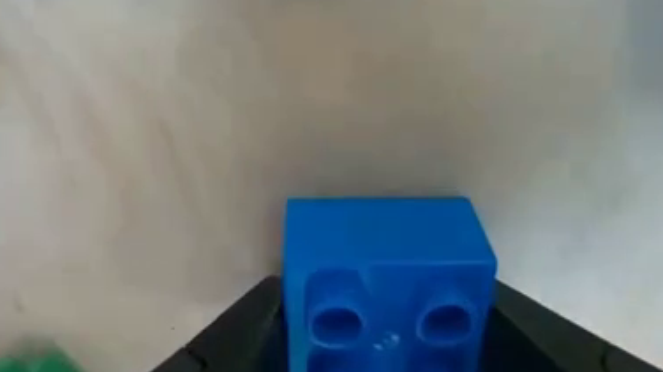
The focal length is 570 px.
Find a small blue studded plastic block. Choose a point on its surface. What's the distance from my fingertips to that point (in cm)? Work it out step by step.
Where the fingertips would meet: at (373, 295), depth ~ 10.9 cm
Small blue studded plastic block: at (388, 256), depth ~ 8.5 cm
Ahead = object depth - fingertip depth = 8.5 - 10.9 = -2.4 cm
Right of the fingertips ~ 0.0 cm
Down from the fingertips ~ -1.0 cm
Straight-line distance = sqrt(ahead**2 + right**2 + down**2) = sqrt((-2.4)**2 + 0.0**2 + (-1.0)**2) = 2.6 cm
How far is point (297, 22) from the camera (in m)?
0.090
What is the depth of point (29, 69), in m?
0.092
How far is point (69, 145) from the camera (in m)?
0.098
